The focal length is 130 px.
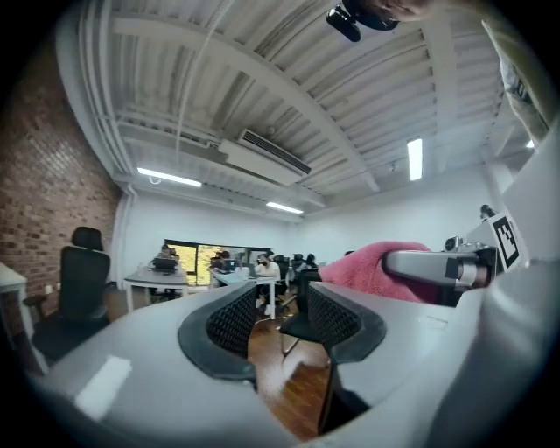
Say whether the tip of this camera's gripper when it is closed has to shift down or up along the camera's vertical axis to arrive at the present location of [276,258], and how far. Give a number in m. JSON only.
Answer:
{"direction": "down", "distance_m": 0.801}

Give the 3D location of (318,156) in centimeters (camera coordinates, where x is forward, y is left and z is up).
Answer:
(230.4, -68.5, 121.0)

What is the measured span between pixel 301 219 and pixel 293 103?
408.2cm

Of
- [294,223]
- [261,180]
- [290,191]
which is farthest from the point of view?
[294,223]

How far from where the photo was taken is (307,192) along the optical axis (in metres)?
3.574

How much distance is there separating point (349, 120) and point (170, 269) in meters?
3.585

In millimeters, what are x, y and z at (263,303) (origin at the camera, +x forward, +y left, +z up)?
(2277, 363, -1605)

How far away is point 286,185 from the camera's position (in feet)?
9.243

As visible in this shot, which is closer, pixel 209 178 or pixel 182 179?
pixel 182 179

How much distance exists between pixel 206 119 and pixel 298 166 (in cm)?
161.9

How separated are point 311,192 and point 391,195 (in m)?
2.131

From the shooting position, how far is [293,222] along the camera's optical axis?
16.660 feet

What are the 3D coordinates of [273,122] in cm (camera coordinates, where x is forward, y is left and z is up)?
(162.2, 13.1, 138.2)

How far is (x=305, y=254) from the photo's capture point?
4577 millimetres

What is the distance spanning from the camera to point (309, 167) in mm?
2288

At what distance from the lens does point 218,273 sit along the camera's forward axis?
2243mm

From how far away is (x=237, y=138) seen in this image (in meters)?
1.825

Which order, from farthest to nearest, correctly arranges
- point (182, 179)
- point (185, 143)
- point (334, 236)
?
1. point (334, 236)
2. point (182, 179)
3. point (185, 143)

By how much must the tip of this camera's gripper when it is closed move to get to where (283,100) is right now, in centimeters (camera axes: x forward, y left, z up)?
(116.7, -0.7, 151.8)

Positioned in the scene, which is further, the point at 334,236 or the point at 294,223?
the point at 294,223

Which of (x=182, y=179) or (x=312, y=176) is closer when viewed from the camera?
(x=182, y=179)

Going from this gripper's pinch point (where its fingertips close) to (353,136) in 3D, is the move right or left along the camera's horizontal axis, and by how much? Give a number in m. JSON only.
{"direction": "right", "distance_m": 1.114}

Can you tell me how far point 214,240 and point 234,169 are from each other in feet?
7.796

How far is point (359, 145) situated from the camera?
1925 mm

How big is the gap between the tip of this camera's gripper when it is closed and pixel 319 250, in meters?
4.328

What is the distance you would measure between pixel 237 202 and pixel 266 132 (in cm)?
217.7

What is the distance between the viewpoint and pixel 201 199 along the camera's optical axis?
2848mm
